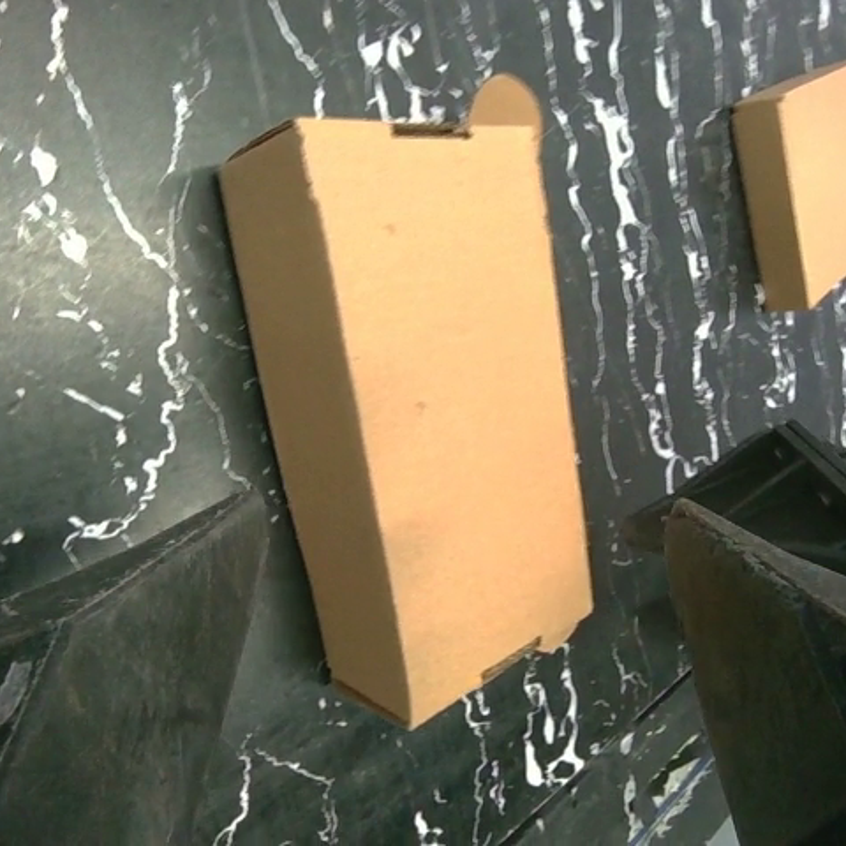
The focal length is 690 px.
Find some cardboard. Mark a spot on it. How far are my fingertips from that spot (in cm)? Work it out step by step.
Where the fingertips would meet: at (461, 515), depth ≈ 14.9 cm
Cardboard: at (395, 256), depth ≈ 20.0 cm
Forward = object depth - fingertip depth = 20.0 - 14.9 = 5.1 cm
Right of the fingertips ≈ -2.0 cm
Down from the fingertips ≈ -6.8 cm
Total distance = √(forward² + right² + down²) = √(5.1² + (-2.0)² + (-6.8)²) = 8.7 cm
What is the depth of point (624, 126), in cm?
35.7
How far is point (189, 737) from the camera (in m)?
0.110
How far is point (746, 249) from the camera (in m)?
0.448
